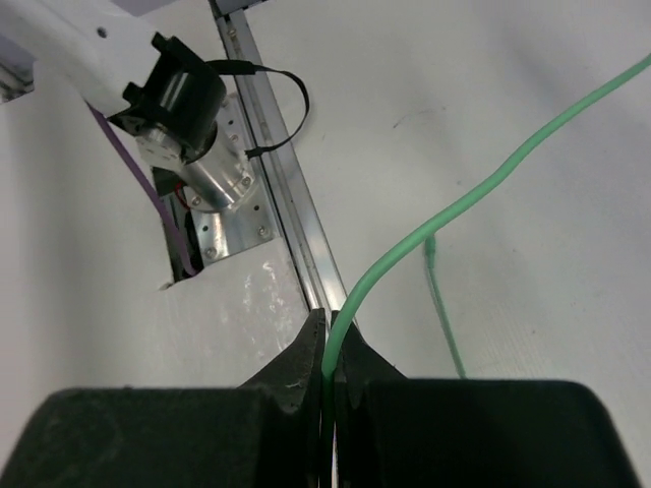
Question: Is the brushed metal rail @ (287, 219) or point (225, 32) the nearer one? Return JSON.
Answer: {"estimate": "brushed metal rail @ (287, 219)"}

